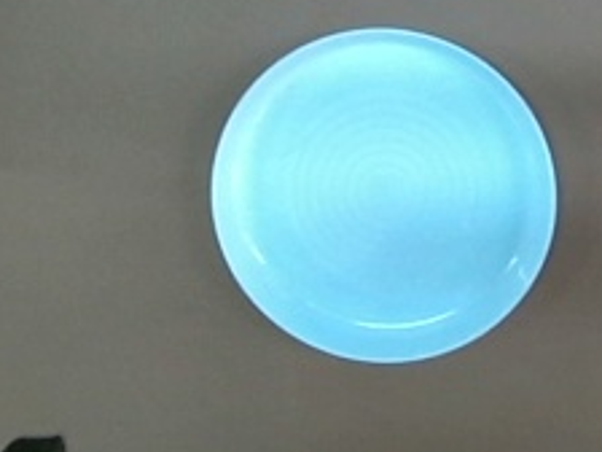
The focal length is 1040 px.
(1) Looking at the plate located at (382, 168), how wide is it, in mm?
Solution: 184 mm
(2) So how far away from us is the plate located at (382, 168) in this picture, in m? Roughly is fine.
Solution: 0.57 m
